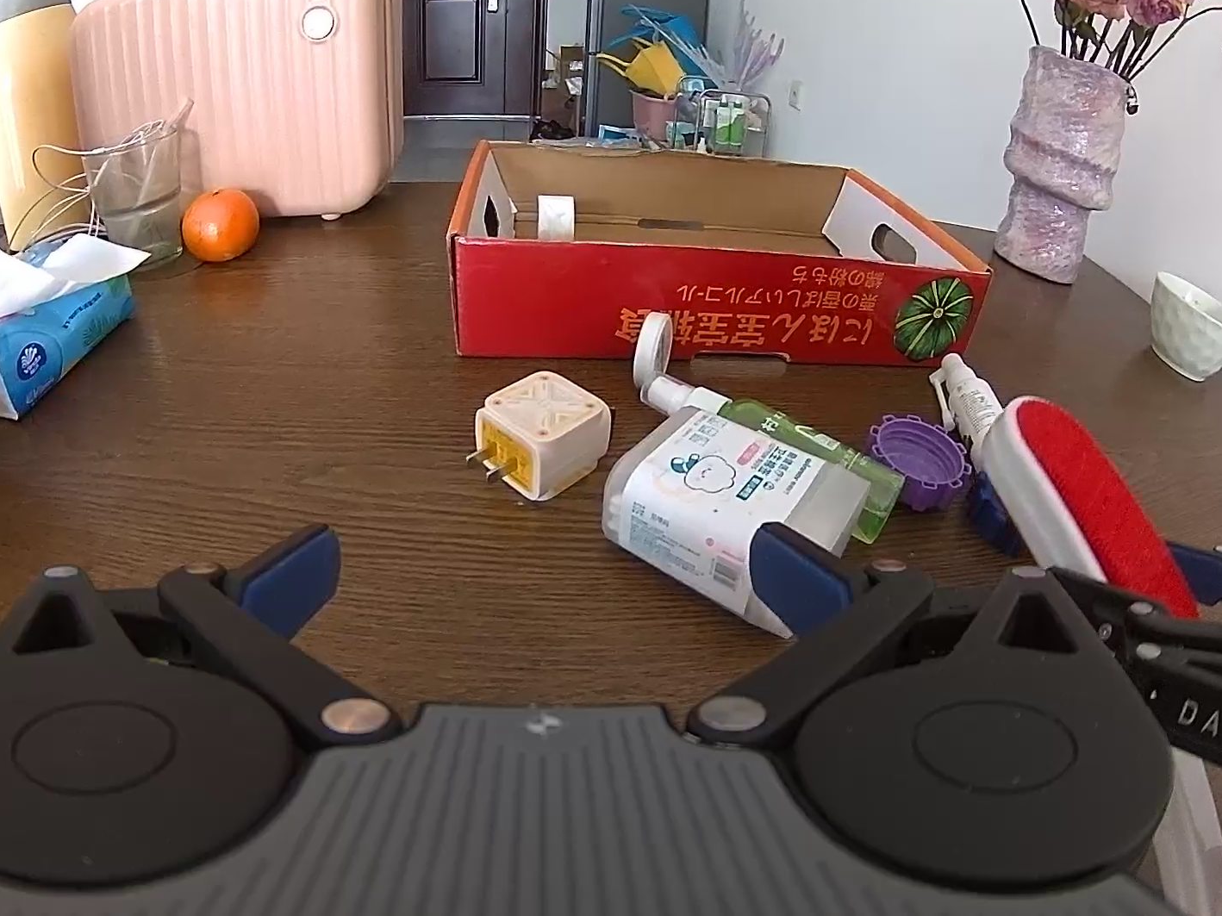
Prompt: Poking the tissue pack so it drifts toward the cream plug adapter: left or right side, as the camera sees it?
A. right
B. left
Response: B. left

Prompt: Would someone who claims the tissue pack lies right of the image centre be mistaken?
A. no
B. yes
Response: B. yes

